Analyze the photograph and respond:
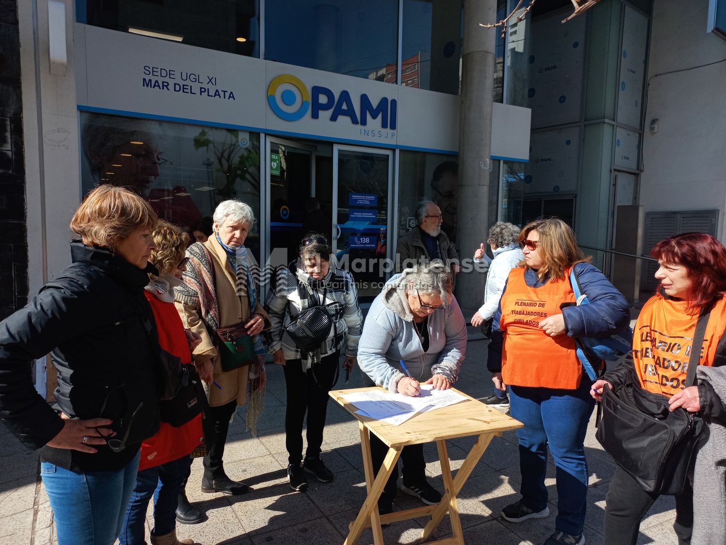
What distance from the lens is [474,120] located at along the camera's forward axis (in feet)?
25.9

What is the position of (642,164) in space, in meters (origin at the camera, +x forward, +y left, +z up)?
(11.50, -6.58, 2.53)

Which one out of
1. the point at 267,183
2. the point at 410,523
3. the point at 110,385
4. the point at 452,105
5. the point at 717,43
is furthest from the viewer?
the point at 717,43

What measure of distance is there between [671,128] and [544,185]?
117 inches

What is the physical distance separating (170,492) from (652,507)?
2.84 meters

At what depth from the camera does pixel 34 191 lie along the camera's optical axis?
4.45m

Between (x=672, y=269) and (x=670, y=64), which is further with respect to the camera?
(x=670, y=64)

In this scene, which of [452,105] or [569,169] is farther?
[569,169]

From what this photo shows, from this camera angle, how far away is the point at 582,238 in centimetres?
1110

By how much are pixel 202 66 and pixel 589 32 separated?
8716 mm

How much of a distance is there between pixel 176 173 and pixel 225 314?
378cm

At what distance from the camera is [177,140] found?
6.05 meters

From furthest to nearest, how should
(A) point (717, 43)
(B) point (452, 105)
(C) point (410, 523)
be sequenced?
(A) point (717, 43) > (B) point (452, 105) > (C) point (410, 523)

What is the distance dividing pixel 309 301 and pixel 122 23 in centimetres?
466

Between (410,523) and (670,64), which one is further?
(670,64)

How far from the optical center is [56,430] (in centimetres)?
151

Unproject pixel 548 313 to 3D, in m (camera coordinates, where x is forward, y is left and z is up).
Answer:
(2.57, -0.97, -0.21)

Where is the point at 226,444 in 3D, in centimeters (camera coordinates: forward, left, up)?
(379, 106, -133)

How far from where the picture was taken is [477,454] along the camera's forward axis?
2.44 meters

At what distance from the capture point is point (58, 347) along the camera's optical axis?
158 centimetres

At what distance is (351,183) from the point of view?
7.41m

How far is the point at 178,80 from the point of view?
232 inches

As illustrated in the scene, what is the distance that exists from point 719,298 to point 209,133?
18.8 ft
